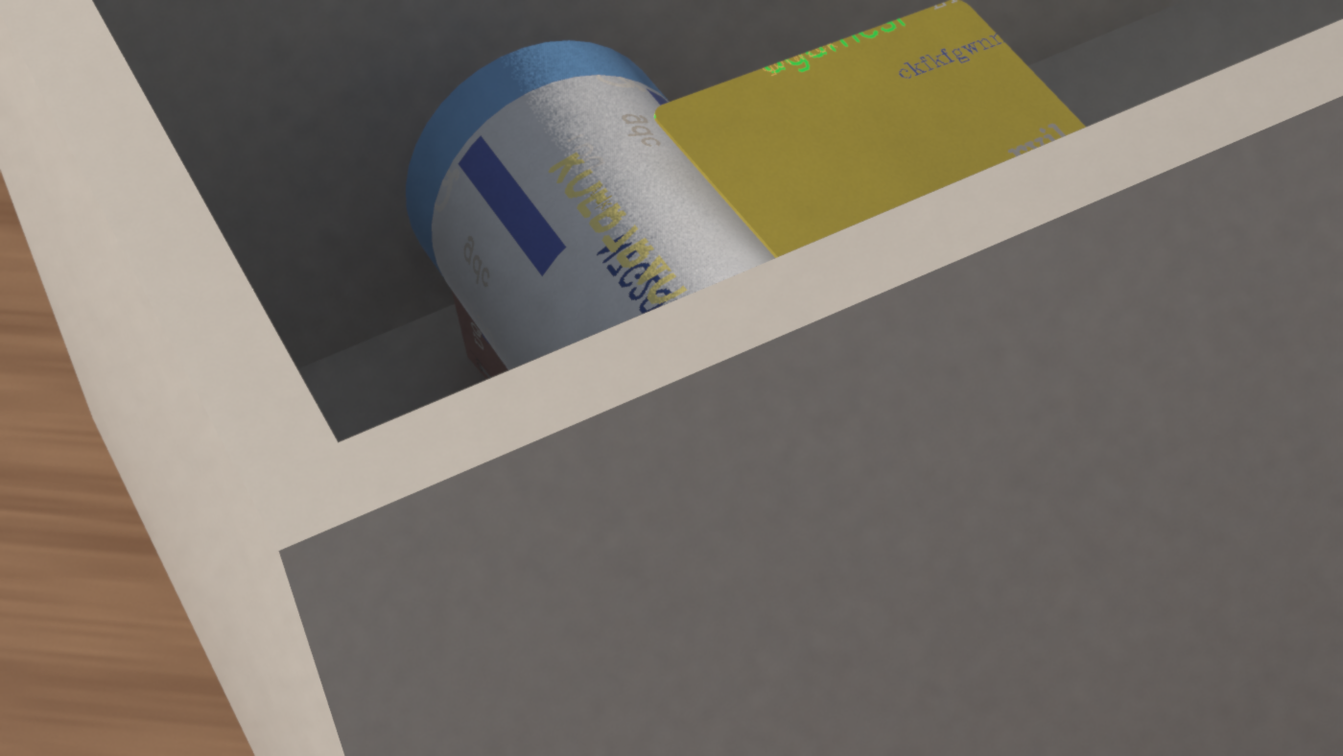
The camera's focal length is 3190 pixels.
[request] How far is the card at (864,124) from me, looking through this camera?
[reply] 644 millimetres
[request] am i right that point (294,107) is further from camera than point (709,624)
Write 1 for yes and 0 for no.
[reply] 1
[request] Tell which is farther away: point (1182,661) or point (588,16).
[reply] point (588,16)
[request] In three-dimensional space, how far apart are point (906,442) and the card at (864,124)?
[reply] 188 millimetres
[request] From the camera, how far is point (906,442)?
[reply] 466 millimetres
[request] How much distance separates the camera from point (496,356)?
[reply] 723 millimetres
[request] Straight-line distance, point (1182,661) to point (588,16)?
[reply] 248 millimetres
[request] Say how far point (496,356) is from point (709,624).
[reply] 257 millimetres
